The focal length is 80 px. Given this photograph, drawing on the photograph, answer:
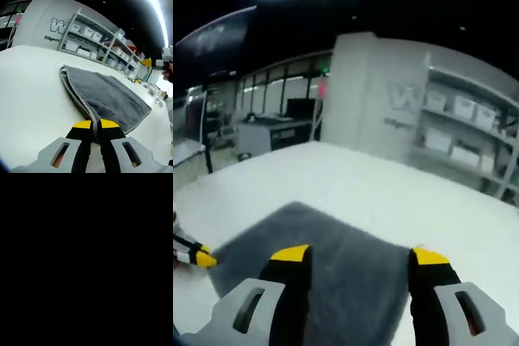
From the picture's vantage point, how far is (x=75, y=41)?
233.3 cm

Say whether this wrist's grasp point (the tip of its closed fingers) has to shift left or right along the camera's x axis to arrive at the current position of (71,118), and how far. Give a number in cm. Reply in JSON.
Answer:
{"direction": "left", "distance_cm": 3.8}

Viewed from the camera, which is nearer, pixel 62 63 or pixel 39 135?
pixel 39 135

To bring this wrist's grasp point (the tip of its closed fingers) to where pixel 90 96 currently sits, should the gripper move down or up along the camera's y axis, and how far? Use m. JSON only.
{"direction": "up", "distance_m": 0.025}

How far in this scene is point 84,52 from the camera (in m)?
2.41

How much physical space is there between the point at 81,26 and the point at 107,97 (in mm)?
2746

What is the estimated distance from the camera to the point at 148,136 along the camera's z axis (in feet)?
0.39

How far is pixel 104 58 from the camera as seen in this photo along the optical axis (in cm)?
250.4

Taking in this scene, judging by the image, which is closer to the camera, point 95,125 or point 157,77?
point 95,125

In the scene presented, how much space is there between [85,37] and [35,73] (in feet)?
6.88

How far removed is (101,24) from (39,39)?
2347 mm

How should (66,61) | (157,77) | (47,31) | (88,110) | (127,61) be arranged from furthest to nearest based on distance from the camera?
(157,77) > (127,61) > (47,31) > (66,61) > (88,110)

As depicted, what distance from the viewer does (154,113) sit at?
0.869 feet

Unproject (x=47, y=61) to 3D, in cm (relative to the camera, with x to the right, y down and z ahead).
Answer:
(-20.4, -12.5, 33.9)

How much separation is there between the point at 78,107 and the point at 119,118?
92 millimetres

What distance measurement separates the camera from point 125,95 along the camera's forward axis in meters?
0.29

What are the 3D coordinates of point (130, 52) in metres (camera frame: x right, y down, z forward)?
(2.105, -1.677, 2.999)

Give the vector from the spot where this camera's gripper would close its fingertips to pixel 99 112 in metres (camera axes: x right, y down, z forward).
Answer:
(0.013, 0.000, 0.018)

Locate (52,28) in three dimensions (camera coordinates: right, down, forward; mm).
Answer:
(-1151, -1805, 1744)

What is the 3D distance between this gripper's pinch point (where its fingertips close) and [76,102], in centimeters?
5.5

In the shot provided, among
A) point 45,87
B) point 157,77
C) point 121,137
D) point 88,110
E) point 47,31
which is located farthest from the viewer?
point 157,77

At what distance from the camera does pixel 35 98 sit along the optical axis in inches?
4.96

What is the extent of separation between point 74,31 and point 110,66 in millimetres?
1933

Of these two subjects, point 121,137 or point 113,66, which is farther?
point 113,66

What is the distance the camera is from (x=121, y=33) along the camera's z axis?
7.181 ft

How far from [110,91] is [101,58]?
313.2 cm

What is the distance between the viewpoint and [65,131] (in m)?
0.10
